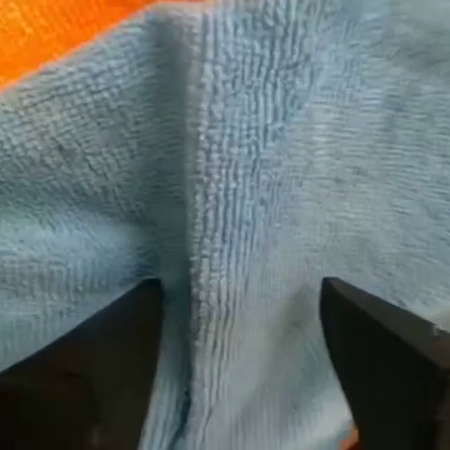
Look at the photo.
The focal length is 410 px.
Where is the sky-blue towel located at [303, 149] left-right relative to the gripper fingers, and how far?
12 mm right.
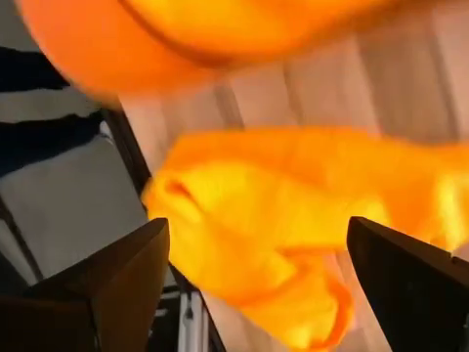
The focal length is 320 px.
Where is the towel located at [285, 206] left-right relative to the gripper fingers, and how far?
25 mm right.
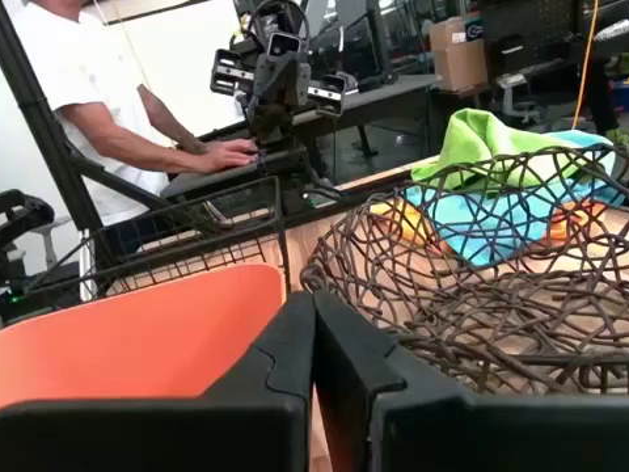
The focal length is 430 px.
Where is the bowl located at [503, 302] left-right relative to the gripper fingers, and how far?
195 mm right.
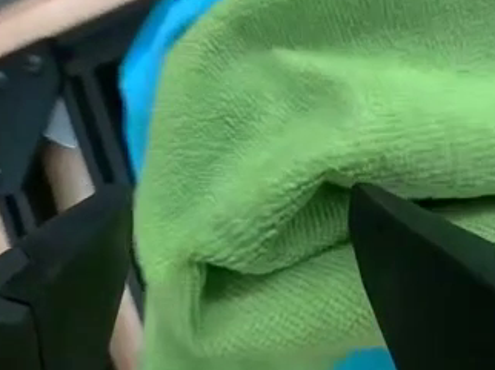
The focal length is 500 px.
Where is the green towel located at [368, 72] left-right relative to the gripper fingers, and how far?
35 mm right.
